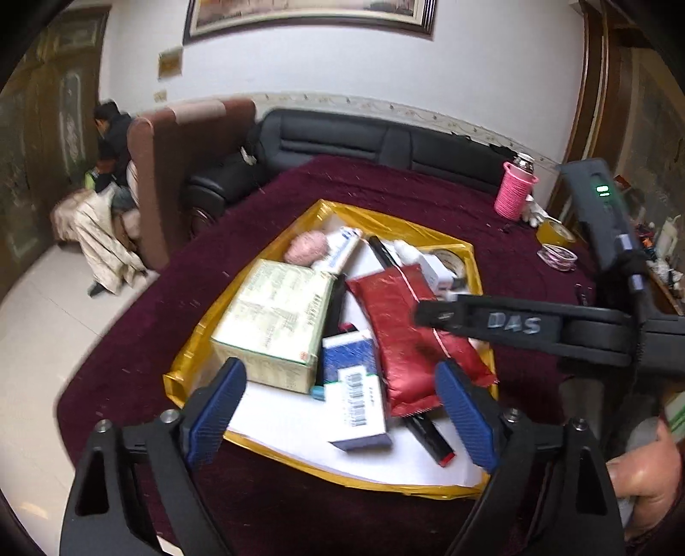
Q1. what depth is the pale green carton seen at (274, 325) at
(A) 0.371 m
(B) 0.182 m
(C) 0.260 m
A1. (B) 0.182 m

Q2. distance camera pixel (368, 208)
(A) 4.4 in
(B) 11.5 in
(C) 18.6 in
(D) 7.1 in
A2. (C) 18.6 in

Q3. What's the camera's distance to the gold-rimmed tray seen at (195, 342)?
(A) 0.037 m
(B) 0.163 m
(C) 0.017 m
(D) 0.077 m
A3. (B) 0.163 m

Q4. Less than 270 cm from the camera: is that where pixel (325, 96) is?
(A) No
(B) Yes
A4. (B) Yes

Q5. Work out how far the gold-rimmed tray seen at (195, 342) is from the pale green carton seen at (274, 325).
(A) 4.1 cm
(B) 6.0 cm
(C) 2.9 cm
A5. (B) 6.0 cm

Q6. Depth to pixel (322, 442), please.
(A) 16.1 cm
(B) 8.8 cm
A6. (A) 16.1 cm

